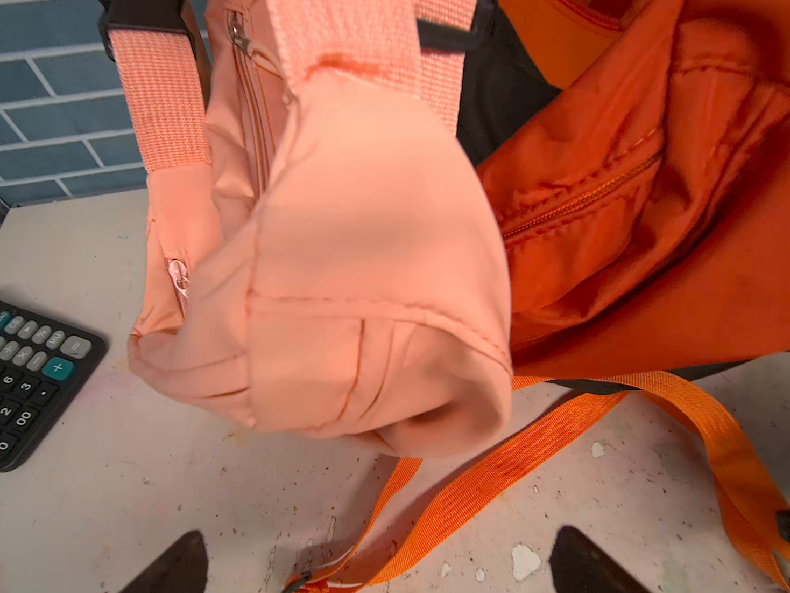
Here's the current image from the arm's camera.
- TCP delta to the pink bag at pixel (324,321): Left 1 cm, then up 5 cm, then forward 1 cm
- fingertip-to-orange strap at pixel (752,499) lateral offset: Right 23 cm
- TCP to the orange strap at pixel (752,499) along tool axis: 9 cm
